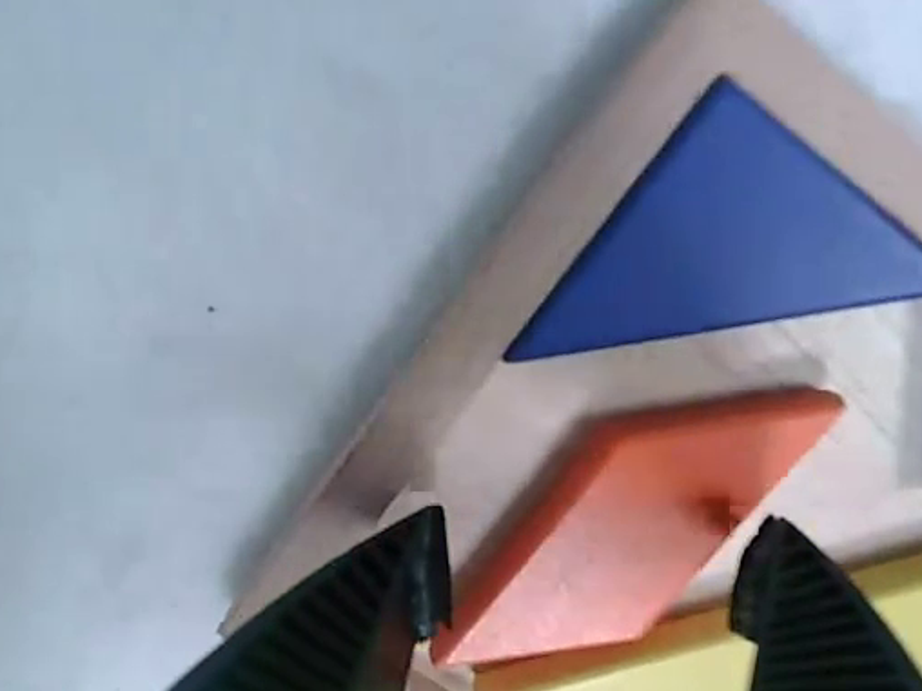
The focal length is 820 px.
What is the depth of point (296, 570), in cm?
13.4
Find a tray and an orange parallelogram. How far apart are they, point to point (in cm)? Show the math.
Tray: pixel (489, 345), depth ≈ 12.5 cm
Orange parallelogram: pixel (643, 517), depth ≈ 13.4 cm
Difference in the image plane ≈ 3.7 cm
Depth difference = 13.4 - 12.5 = 0.9 cm
Total distance = √(difference in the image plane² + depth difference²) = √(3.7² + 0.9²) = 3.8 cm
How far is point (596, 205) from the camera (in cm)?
11.9
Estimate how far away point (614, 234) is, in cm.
12.0
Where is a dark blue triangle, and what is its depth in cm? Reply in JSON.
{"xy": [730, 227], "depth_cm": 12.1}
